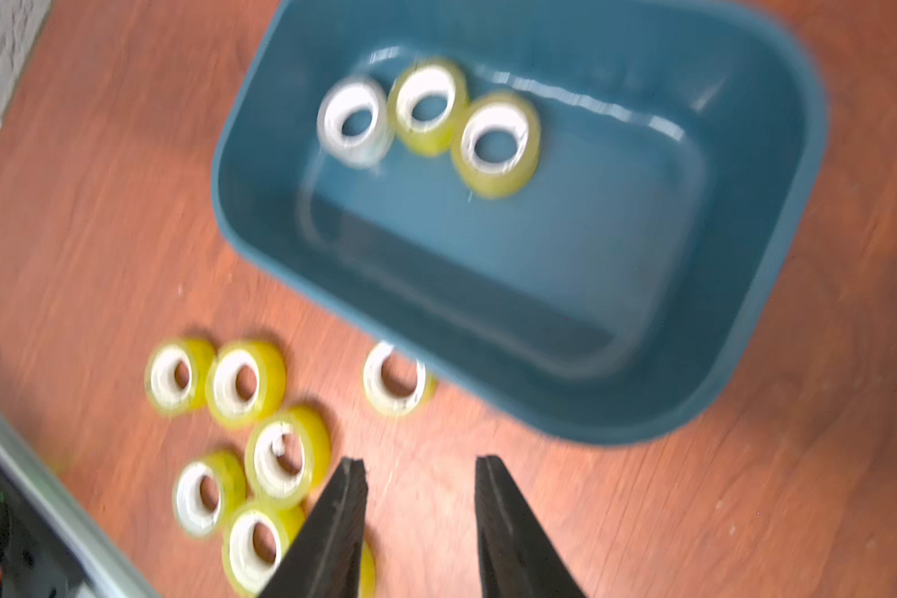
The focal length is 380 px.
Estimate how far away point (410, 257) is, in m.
0.23
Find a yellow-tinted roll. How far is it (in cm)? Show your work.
Location: (282, 488)
Edges: (246, 476), (329, 441)
Apparent size = √((329 - 246)² + (476 - 441)²) = 90 px
Actual size ≈ 5.2 cm
Distance = focal length · actual size / apparent size = 380 · 5.2 / 90 = 22.0 cm
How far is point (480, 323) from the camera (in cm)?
21.4
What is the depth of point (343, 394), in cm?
23.5
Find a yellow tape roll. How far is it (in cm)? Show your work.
Location: (198, 519)
Edges: (191, 462), (225, 521)
Apparent size = √((225 - 191)² + (521 - 462)²) = 68 px
Actual size ≈ 4.1 cm
Distance = focal length · actual size / apparent size = 380 · 4.1 / 68 = 22.9 cm
